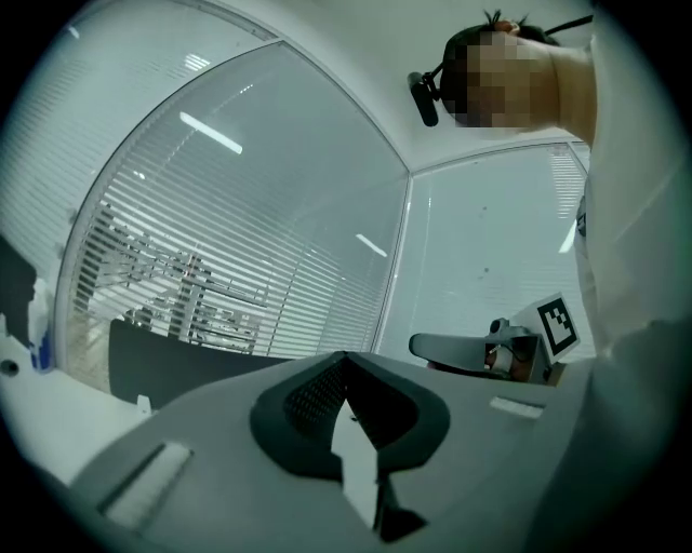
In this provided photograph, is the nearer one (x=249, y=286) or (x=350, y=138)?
(x=249, y=286)

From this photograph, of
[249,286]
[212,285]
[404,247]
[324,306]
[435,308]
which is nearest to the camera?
[212,285]

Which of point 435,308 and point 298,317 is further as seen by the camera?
point 435,308

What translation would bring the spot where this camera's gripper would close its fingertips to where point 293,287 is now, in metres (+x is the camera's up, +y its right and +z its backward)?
(0.007, -0.191, -0.435)

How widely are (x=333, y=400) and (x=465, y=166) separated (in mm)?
1340

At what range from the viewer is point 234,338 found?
1.330ft

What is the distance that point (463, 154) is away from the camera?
0.809 m

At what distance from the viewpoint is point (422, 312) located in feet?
2.528

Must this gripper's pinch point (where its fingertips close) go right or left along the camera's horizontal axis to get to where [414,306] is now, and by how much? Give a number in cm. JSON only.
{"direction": "right", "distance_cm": 34.7}

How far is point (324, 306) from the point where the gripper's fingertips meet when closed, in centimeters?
54.0

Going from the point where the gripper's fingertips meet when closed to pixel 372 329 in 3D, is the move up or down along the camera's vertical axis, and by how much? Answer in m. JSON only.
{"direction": "down", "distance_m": 0.251}

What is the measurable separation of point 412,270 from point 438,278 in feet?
0.512

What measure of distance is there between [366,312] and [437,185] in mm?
960

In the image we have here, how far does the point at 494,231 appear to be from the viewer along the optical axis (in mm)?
628

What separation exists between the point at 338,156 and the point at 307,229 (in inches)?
15.66

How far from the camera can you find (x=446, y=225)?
0.826 m

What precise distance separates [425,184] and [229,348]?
138.9 centimetres

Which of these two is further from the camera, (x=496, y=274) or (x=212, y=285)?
(x=496, y=274)

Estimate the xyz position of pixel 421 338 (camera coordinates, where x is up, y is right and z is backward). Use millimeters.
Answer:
(-64, 74, -149)

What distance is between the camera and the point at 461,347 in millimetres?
124

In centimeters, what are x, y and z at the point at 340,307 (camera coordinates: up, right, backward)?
(-14.2, -2.9, -69.3)

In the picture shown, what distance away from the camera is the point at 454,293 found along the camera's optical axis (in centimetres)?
69.1

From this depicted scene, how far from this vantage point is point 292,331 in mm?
544

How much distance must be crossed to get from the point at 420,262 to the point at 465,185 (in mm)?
581

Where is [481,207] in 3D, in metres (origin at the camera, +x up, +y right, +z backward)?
(0.362, 0.730, -0.699)

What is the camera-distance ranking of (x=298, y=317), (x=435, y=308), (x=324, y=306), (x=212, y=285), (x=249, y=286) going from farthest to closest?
(x=435, y=308) > (x=324, y=306) > (x=298, y=317) > (x=249, y=286) > (x=212, y=285)

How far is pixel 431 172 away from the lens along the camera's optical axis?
3.278 ft
